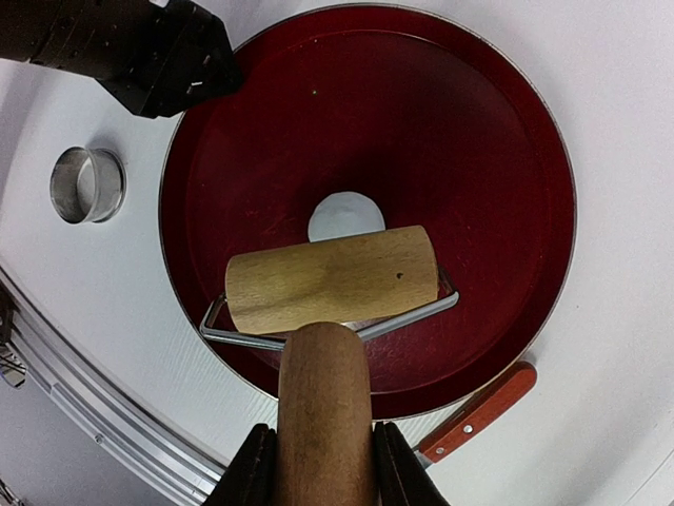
1. distance from camera to the wooden rolling pin located at (332, 279) in cm? Reply in plain English.
The depth is 15.4 centimeters.
2. The spot at pixel (549, 278) closer than the spot at pixel (76, 138)?
Yes
3. I'm checking: the spot at pixel (51, 443) further than 20 centimeters from the camera?
Yes
4. Which object, the spot at pixel (334, 231) or the spot at pixel (23, 268), has more distance to the camera? Reply in plain English.
Looks like the spot at pixel (23, 268).
